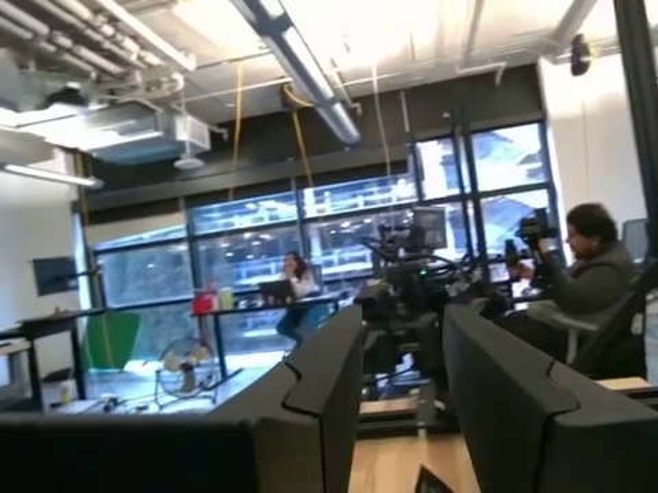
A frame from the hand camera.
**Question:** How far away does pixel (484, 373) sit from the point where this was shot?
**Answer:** 77 millimeters

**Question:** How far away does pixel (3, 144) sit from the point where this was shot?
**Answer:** 3958 millimeters

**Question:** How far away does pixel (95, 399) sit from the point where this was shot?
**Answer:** 4084 millimeters

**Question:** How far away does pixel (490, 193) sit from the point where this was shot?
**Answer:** 4084 millimeters

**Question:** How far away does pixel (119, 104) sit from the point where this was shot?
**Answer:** 3787 millimeters

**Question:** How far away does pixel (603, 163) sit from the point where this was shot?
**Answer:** 3620 millimeters

